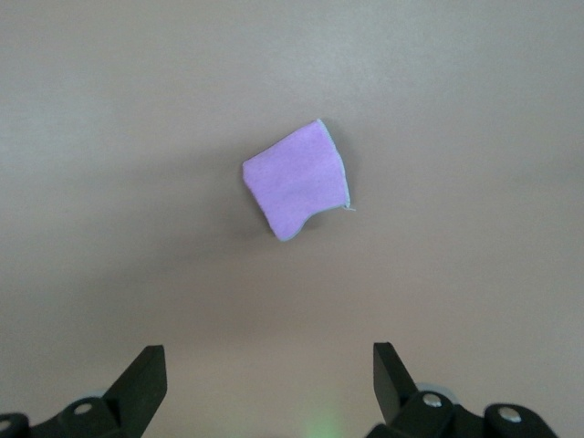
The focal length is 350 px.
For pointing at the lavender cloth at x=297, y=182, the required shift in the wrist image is up.
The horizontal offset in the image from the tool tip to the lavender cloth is 0.017 meters right.
